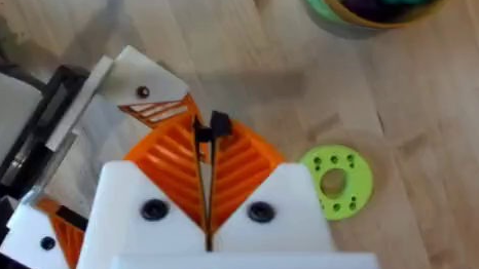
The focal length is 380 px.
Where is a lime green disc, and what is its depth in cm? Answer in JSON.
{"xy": [331, 159], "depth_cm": 45.4}
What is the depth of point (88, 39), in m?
0.44
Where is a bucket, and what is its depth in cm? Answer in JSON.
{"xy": [324, 3], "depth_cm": 37.3}
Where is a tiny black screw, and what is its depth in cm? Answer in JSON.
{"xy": [155, 208], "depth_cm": 13.2}
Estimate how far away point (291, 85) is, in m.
0.46
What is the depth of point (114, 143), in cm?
45.2
